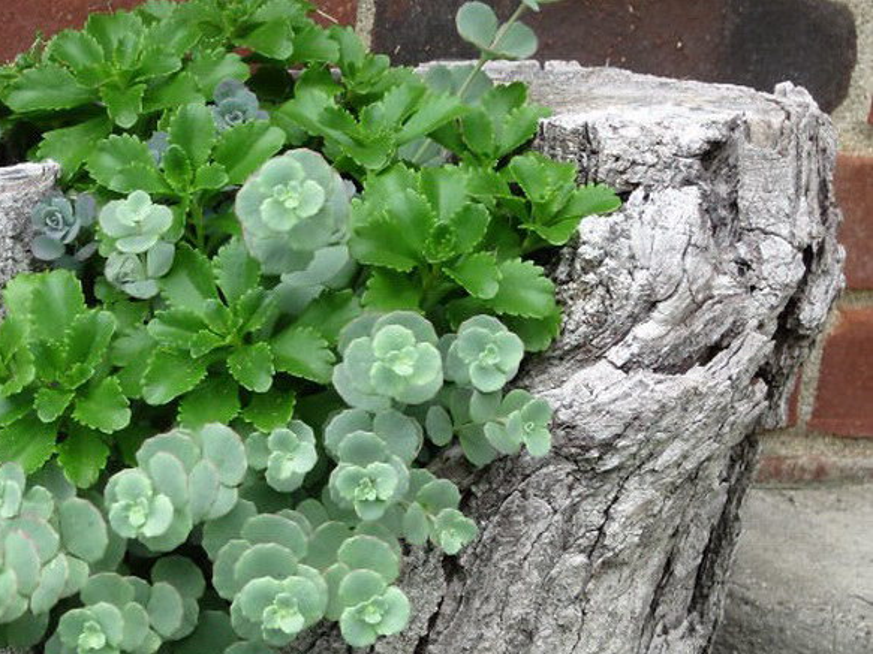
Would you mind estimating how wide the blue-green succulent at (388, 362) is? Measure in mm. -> 36
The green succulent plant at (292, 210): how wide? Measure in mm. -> 39
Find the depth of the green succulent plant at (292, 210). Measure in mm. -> 799
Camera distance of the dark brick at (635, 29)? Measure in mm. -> 1114
